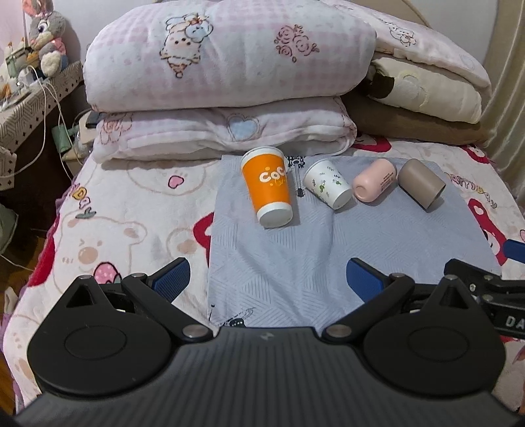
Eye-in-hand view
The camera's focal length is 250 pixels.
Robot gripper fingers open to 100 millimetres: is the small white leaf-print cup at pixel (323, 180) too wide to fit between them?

no

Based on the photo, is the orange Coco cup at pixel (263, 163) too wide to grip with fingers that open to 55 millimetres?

yes

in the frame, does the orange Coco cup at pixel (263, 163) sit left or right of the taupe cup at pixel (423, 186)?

left

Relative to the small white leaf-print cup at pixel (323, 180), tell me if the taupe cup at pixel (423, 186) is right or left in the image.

right

